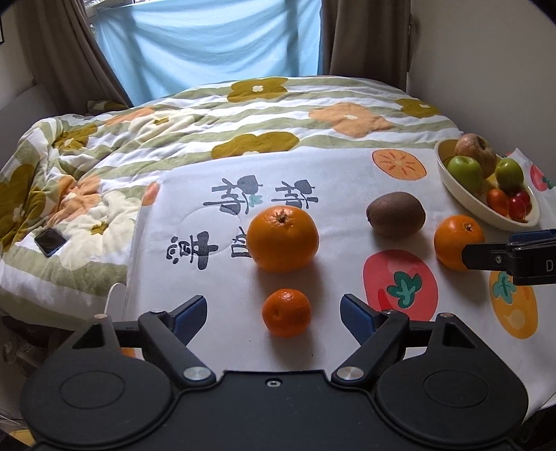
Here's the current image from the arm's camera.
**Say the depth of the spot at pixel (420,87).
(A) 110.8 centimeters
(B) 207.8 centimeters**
A

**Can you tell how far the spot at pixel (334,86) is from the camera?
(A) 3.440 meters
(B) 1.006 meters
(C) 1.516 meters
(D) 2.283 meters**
B

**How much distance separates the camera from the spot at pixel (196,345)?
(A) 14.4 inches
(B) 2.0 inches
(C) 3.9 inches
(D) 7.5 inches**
D

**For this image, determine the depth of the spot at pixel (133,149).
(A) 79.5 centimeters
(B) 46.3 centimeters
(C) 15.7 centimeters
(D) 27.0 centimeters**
A

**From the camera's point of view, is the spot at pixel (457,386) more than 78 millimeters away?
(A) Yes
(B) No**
B

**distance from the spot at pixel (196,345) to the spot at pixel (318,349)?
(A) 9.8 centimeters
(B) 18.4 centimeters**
A

